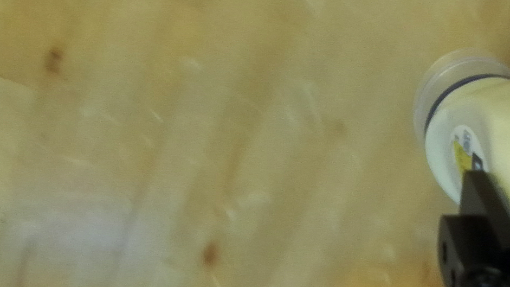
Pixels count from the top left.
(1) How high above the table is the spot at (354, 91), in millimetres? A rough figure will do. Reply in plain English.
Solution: It's 0 mm up.
